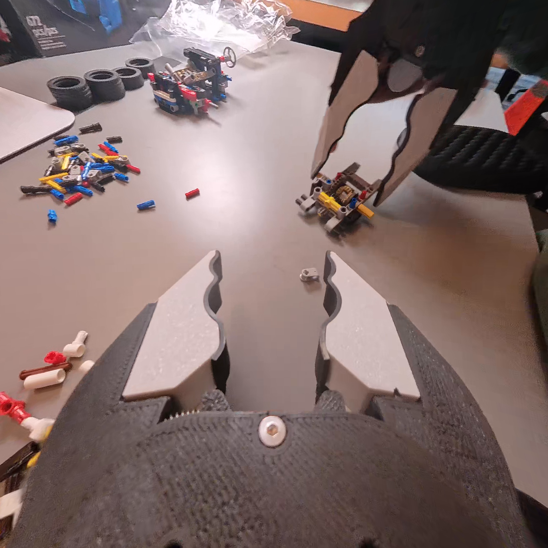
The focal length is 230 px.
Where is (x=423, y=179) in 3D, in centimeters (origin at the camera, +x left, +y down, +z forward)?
(-18.7, -11.8, 28.8)

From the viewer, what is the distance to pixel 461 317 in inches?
7.41

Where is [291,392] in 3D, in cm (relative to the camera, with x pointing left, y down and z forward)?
(-1.1, 7.6, 14.8)

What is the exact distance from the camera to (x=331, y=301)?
0.10 metres

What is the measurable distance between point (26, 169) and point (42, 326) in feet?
0.62

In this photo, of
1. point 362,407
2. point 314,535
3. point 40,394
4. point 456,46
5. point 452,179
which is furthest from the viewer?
point 452,179

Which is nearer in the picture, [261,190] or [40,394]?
[40,394]

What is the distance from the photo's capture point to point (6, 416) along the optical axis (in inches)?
5.07

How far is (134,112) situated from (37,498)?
1.319 ft

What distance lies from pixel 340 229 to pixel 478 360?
0.491ft

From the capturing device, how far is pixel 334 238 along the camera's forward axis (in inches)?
8.78

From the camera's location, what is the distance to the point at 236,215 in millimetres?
228

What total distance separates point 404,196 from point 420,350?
9.79 inches

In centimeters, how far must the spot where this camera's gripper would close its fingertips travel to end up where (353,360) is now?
9.5

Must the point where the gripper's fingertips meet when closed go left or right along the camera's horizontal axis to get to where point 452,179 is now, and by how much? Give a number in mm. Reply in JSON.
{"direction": "right", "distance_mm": 215}

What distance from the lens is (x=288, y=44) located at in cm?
52.4

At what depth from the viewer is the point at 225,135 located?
303mm

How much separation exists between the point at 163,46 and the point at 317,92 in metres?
0.29

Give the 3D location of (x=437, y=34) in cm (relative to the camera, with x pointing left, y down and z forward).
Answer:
(-11.1, -16.3, 15.6)

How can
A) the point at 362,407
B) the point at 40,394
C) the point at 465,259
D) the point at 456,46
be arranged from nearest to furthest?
the point at 362,407
the point at 40,394
the point at 456,46
the point at 465,259

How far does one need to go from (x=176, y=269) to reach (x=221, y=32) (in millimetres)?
497

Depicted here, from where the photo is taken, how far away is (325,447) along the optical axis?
4.8 centimetres

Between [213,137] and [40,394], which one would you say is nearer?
[40,394]

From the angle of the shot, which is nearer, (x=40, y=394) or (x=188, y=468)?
(x=188, y=468)

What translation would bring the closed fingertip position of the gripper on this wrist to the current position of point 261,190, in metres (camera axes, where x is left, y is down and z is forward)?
(0.014, -0.077, 0.099)

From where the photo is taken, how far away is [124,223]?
8.27 inches

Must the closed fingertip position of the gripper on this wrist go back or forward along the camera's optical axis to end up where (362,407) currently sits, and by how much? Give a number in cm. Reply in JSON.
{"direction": "back", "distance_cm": 8.8}
